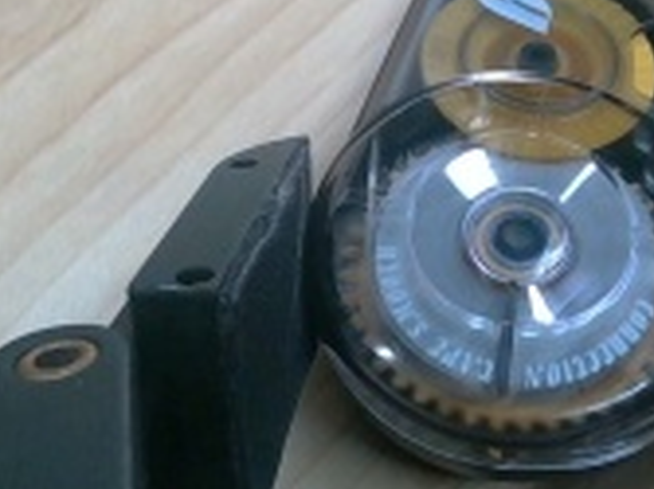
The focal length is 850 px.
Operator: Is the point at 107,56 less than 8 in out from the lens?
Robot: yes
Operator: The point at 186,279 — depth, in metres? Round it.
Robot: 0.07 m
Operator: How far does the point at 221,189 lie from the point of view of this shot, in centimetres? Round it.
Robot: 9 cm
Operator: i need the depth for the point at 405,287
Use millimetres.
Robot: 87 mm
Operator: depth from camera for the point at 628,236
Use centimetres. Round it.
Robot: 8 cm
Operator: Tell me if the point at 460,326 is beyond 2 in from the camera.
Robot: yes
